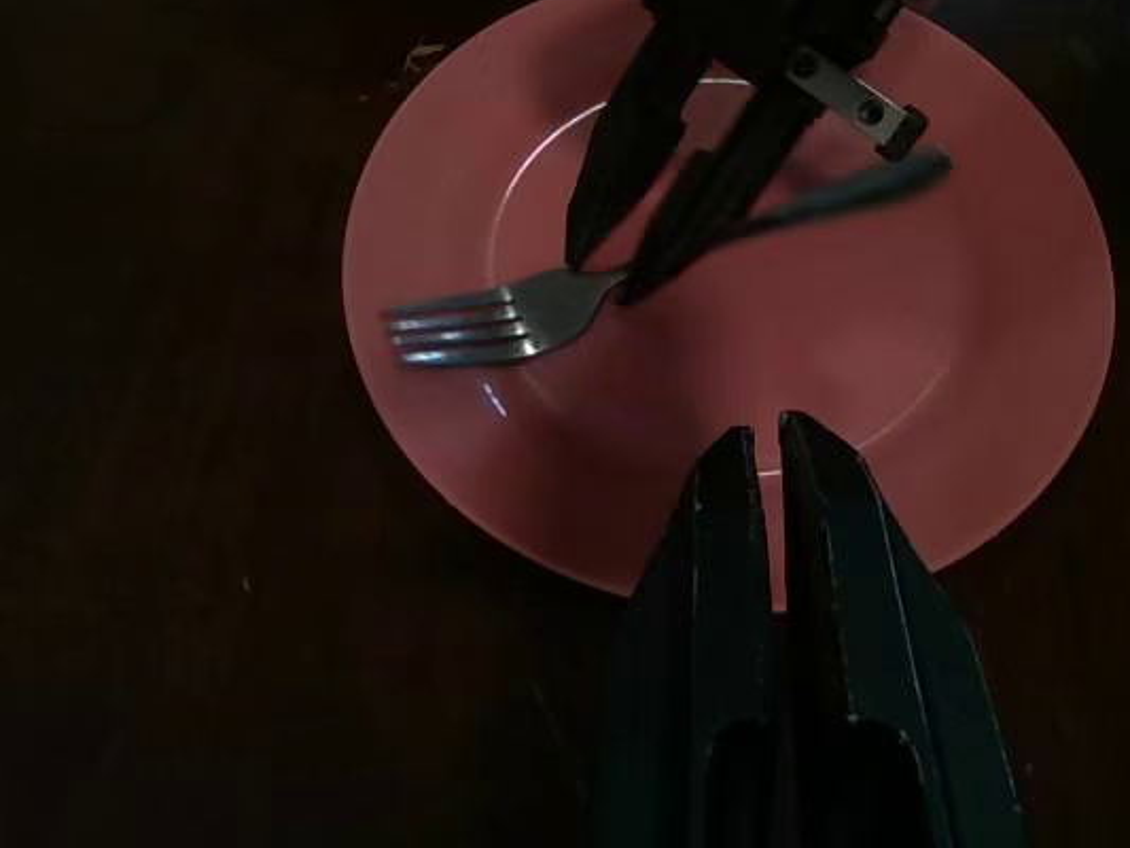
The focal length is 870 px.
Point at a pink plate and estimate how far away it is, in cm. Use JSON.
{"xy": [940, 323], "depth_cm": 24.7}
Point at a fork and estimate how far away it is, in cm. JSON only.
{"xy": [511, 323], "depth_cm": 23.4}
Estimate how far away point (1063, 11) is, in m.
0.324
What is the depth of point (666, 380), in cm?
23.6
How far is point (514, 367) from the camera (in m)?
0.233
